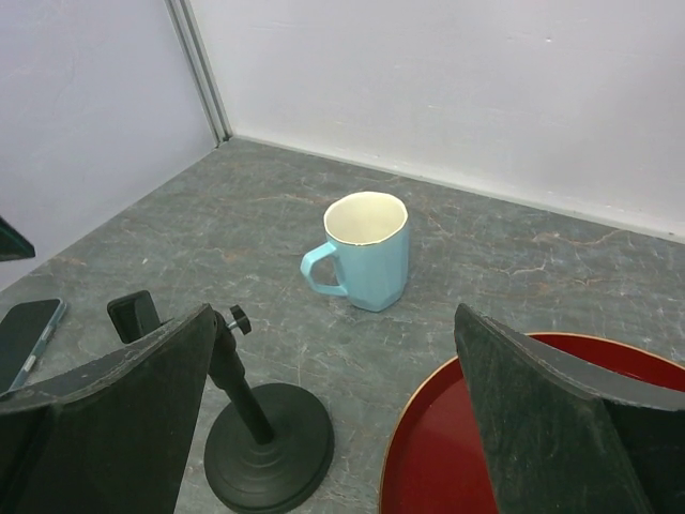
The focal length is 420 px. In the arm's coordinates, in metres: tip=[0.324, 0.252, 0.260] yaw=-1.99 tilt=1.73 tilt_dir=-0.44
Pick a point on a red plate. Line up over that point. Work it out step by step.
Red plate: pixel (434, 470)
Going straight down, the gripper lands: below the image
Error right in the image ≈ 0.048 m
Error up in the image ≈ 0.043 m
Image right, in the arm's axes = (cos(yaw), sin(yaw)) = (cos(-1.99), sin(-1.99)) = (-0.407, -0.913)
Image up, in the arm's axes = (-sin(yaw), cos(yaw)) = (0.913, -0.407)
Move = error right * image right + error up * image up = 0.048 * (-0.407, -0.913) + 0.043 * (0.913, -0.407) = (0.020, -0.061) m
New position = tip + move = (0.324, 0.252) + (0.020, -0.061) = (0.344, 0.191) m
Length of the move = sqrt(0.020^2 + (-0.061)^2) = 0.064 m
Lined up before the move (within 0.02 m)? 0.064 >= 0.02, so no
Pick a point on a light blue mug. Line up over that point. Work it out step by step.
Light blue mug: pixel (367, 229)
Going straight down, the gripper lands: below the image
Error right in the image ≈ 0.015 m
Error up in the image ≈ 0.262 m
Image right, in the arm's axes = (cos(yaw), sin(yaw)) = (cos(-1.99), sin(-1.99)) = (-0.407, -0.913)
Image up, in the arm's axes = (-sin(yaw), cos(yaw)) = (0.913, -0.407)
Move = error right * image right + error up * image up = 0.015 * (-0.407, -0.913) + 0.262 * (0.913, -0.407) = (0.233, -0.120) m
New position = tip + move = (0.324, 0.252) + (0.233, -0.120) = (0.557, 0.132) m
Length of the move = sqrt(0.233^2 + (-0.120)^2) = 0.262 m
Lined up before the move (within 0.02 m)? 0.262 >= 0.02, so no
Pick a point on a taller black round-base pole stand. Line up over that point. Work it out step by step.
Taller black round-base pole stand: pixel (270, 441)
Going straight down, the gripper lands: below the image
Error right in the image ≈ -0.084 m
Error up in the image ≈ 0.069 m
Image right, in the arm's axes = (cos(yaw), sin(yaw)) = (cos(-1.99), sin(-1.99)) = (-0.407, -0.913)
Image up, in the arm's axes = (-sin(yaw), cos(yaw)) = (0.913, -0.407)
Move = error right * image right + error up * image up = -0.084 * (-0.407, -0.913) + 0.069 * (0.913, -0.407) = (0.097, 0.049) m
New position = tip + move = (0.324, 0.252) + (0.097, 0.049) = (0.421, 0.301) m
Length of the move = sqrt(0.097^2 + 0.049^2) = 0.109 m
Lined up before the move (within 0.02 m)? 0.109 >= 0.02, so no
